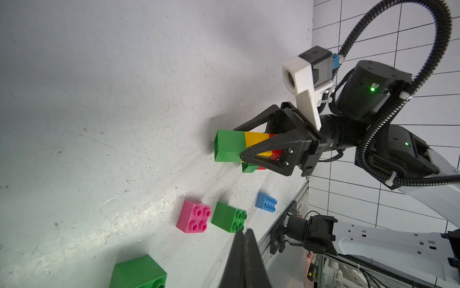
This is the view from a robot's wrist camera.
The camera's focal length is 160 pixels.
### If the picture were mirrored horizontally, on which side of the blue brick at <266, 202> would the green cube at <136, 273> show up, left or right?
Right

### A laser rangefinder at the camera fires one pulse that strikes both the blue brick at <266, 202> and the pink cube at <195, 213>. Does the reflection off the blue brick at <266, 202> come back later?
Yes

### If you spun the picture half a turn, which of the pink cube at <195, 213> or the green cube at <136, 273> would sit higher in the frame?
The green cube

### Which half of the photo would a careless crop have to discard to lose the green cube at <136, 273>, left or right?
Left

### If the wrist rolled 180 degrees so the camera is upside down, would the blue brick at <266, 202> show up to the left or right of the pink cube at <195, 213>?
Left

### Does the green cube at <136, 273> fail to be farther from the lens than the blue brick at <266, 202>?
Yes

